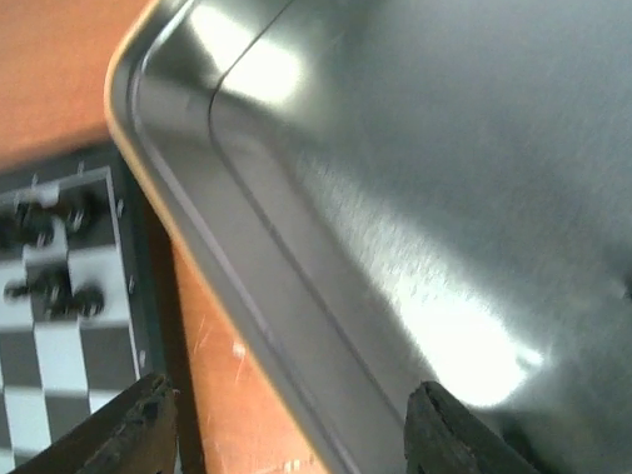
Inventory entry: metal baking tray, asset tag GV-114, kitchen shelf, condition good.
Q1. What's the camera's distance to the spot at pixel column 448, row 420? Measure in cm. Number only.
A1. 7.4

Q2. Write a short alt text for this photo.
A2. A shiny dark metal tray sits beside a chessboard with black pieces on an orange-brown surface.

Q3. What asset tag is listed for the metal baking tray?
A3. GV-114

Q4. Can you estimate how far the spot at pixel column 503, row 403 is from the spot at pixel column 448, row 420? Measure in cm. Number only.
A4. 9.5

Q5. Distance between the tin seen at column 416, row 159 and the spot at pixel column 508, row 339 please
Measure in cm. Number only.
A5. 6.3

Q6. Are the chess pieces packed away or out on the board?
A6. Out on the board

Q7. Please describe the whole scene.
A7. A shiny, dark grey metal tray or pan with a raised rim fills much of the view, with bright light reflecting off it. To its left is part of a black and white chessboard with some dark pieces on it, and both rest on an orange-brown surface. Two dark gripper fingers show at the bottom edge.

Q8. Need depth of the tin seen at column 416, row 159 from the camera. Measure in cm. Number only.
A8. 16.2

